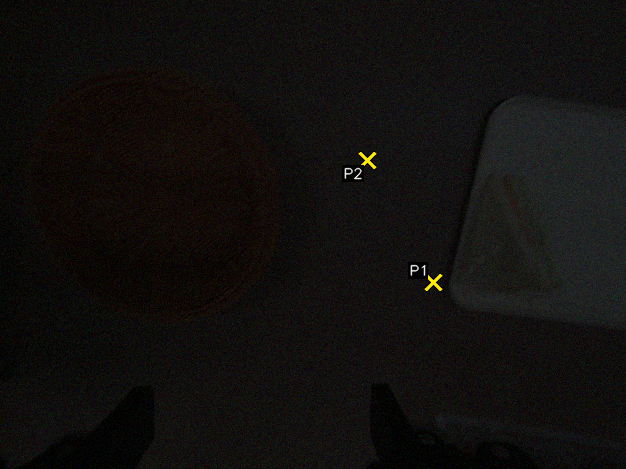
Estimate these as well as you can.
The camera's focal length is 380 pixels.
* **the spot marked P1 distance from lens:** 19.8 inches.
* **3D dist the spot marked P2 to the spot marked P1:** 7.2 inches.
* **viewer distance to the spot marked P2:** 18.5 inches.
